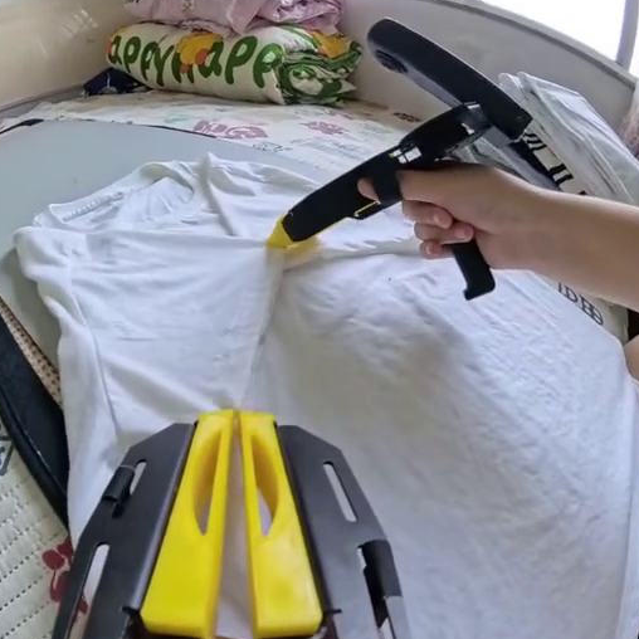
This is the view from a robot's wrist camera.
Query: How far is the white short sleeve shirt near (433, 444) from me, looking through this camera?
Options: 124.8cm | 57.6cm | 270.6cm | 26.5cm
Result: 26.5cm
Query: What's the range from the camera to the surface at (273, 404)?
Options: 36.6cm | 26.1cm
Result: 26.1cm
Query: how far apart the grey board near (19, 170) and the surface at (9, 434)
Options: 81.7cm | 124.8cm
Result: 81.7cm
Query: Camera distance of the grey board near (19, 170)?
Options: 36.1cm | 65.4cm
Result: 65.4cm
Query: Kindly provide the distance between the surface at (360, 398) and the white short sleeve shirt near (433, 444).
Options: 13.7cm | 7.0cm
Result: 7.0cm
